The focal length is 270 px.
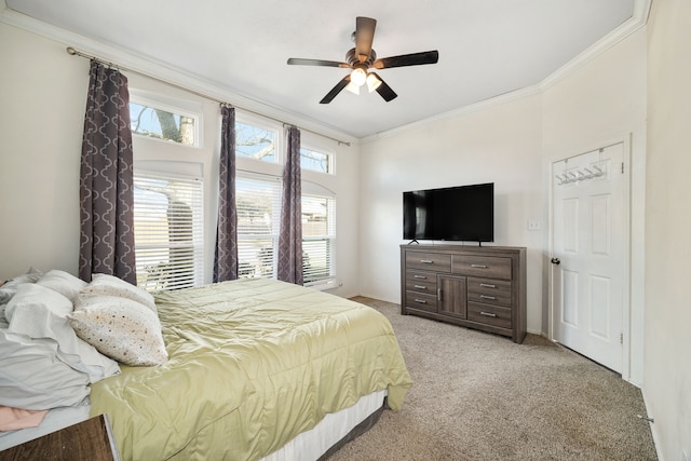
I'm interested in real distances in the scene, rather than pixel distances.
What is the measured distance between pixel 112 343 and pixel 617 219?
370 cm

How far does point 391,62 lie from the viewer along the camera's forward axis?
7.26 feet

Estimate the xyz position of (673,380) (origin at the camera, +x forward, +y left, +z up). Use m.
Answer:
(1.29, -1.53, -0.70)

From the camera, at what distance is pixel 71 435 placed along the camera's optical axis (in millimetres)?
729

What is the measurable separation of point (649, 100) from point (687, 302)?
1814 mm

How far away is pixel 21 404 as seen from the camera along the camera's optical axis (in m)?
0.88

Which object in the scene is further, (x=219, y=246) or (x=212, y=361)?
(x=219, y=246)

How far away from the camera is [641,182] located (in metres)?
2.24

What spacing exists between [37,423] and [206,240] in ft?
8.28

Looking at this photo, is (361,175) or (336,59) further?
(361,175)

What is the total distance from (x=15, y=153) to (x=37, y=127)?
0.27m

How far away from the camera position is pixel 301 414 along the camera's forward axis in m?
1.34

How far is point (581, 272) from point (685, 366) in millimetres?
1959

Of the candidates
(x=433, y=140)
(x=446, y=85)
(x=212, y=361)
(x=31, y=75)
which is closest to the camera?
(x=212, y=361)

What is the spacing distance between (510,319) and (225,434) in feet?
10.2

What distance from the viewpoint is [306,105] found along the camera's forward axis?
3811 mm

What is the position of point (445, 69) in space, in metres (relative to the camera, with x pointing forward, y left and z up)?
(2.95, -1.07, 1.73)

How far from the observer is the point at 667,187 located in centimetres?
145

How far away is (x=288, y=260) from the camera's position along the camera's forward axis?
13.0ft

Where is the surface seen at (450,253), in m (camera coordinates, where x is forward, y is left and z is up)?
(3.57, -1.37, -0.29)

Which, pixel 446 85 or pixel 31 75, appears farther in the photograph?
pixel 446 85

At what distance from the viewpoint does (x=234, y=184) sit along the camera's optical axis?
11.0 feet

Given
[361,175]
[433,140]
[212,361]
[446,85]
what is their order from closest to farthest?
[212,361] < [446,85] < [433,140] < [361,175]
